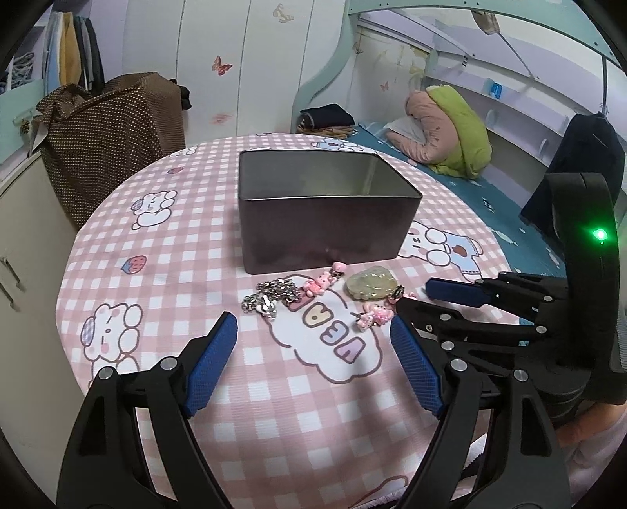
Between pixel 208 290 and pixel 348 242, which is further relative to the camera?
pixel 348 242

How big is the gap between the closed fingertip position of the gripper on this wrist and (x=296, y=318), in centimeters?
3.7

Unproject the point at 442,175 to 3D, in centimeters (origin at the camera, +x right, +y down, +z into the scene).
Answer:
(76.5, -45.6, 123.9)

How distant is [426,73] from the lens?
1478 millimetres

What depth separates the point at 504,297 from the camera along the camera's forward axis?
0.435ft

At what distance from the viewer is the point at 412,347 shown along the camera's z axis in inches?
3.39

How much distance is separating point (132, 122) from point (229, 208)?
0.620 m

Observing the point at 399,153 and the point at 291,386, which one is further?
the point at 399,153

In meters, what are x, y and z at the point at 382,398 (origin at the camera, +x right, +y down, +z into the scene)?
(0.042, 0.091, 0.125)

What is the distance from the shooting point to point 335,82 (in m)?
1.363

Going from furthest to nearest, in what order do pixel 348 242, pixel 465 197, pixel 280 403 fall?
pixel 465 197 → pixel 348 242 → pixel 280 403

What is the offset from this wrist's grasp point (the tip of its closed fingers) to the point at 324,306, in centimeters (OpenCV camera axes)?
(0.8, 0.5, 4.3)

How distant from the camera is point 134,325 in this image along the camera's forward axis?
13.3cm

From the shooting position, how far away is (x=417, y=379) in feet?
0.251

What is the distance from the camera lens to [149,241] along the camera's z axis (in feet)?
0.646

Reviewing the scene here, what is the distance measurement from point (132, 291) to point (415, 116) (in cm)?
168.5

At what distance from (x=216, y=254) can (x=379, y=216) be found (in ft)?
0.456

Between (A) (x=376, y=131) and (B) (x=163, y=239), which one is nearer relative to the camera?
(B) (x=163, y=239)

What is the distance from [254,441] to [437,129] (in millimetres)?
1547

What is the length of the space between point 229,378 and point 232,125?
1.557 m

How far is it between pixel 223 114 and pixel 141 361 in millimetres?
1529

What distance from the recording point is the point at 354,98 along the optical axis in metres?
1.498

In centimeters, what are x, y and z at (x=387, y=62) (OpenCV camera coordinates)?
(56.0, -144.7, 134.4)

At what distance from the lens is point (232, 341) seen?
0.113 meters

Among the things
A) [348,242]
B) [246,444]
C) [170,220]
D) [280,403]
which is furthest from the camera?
[170,220]

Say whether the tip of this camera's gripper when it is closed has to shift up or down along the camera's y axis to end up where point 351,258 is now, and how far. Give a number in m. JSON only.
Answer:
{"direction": "up", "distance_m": 0.030}

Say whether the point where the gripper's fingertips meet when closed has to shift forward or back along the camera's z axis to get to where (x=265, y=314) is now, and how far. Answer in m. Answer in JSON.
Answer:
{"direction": "forward", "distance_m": 0.029}
